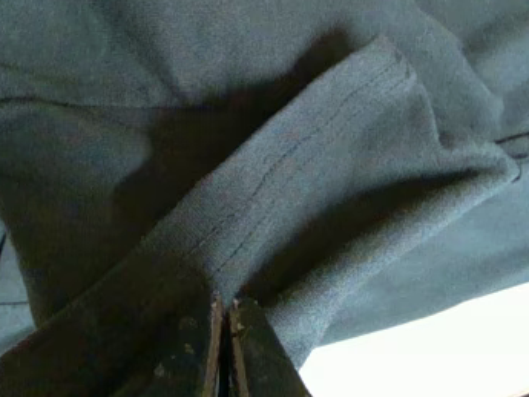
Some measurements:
Query: my fingertips and the black garment seen at (149,55), less than 50 mm apart?
Options: Yes | No
Result: No
